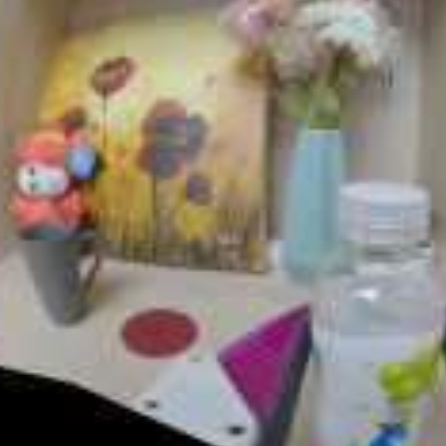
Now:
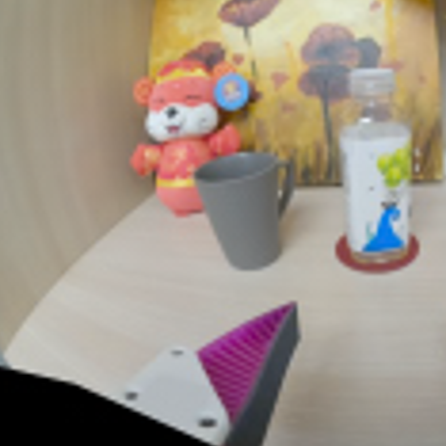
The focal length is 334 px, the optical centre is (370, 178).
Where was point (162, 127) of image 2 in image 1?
[25, 183]
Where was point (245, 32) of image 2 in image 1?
[104, 101]
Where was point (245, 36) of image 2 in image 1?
[103, 105]
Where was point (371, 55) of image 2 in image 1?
[198, 133]
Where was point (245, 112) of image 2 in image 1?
[93, 180]
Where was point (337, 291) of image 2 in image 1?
[105, 361]
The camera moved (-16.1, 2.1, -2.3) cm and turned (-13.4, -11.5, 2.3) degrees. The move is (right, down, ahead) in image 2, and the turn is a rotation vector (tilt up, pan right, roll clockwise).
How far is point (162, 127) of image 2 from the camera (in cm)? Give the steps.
Match in image 1: (25, 183)
Lens distortion: too large to triangulate
Estimated depth: about 38.4 cm
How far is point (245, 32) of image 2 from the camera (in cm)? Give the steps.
Match in image 1: (104, 101)
Lens distortion: too large to triangulate
Estimated depth: about 46.6 cm
